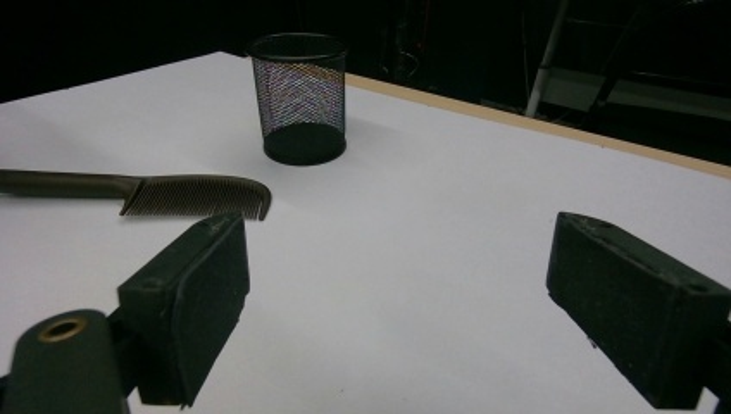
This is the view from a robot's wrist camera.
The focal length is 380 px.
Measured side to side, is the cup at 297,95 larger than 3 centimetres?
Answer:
Yes
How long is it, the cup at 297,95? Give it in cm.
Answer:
12.7
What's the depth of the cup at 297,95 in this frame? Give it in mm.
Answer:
310
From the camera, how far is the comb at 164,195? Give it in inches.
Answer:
11.5
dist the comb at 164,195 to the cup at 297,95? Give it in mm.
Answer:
132
